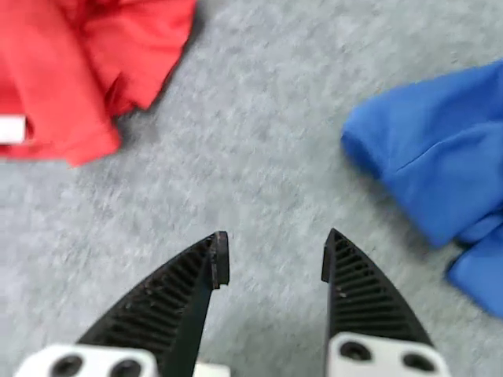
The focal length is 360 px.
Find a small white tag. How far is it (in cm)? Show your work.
Location: (12, 125)
Endpoints: (12, 115), (12, 143)
Span in pixels = 143 - 115 = 28 px
Actual span: about 1.8 cm
Depth = focal length * actual span / span in pixels = 360 * 1.8 / 28 = 23.1 cm
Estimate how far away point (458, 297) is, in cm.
26.8
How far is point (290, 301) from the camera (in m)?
0.261
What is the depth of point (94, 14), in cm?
21.1
